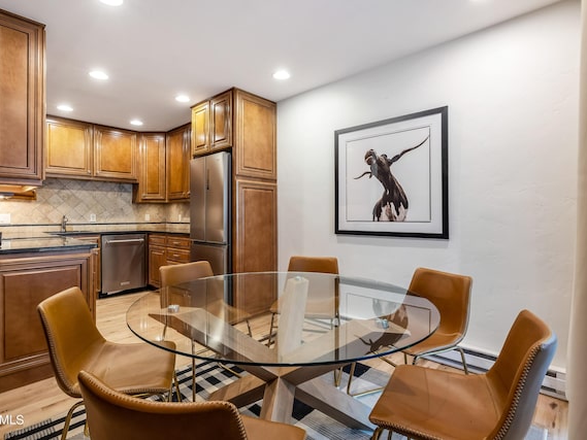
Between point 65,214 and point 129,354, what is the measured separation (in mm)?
3842

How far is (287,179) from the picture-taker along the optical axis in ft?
11.9

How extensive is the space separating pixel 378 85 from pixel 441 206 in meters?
1.23

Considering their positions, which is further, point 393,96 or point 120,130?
point 120,130

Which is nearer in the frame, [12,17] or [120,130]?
[12,17]

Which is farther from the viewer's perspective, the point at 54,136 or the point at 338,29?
the point at 54,136

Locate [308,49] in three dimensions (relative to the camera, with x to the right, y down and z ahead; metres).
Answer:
(0.12, -1.37, 2.59)

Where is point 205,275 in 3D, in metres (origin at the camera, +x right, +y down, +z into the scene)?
(-0.69, 0.43, 2.48)

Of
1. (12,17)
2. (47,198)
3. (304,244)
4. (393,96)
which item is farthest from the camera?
(47,198)

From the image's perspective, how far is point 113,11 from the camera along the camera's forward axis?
203 centimetres

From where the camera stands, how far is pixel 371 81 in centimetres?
295

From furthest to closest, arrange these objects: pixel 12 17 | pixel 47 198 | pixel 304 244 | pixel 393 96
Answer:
1. pixel 47 198
2. pixel 304 244
3. pixel 393 96
4. pixel 12 17

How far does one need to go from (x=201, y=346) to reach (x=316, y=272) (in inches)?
58.5

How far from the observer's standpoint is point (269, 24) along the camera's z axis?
2223mm

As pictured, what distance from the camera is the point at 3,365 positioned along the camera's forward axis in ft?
6.36

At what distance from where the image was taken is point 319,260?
2706 millimetres

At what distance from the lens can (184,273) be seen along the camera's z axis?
2349 millimetres

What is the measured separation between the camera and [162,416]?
2.01 feet

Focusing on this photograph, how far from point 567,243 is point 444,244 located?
72cm

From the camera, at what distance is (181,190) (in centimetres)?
468

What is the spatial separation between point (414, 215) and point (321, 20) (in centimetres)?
162

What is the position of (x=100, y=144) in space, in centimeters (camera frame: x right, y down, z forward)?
(-275, -107, 446)

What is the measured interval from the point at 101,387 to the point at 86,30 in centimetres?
255
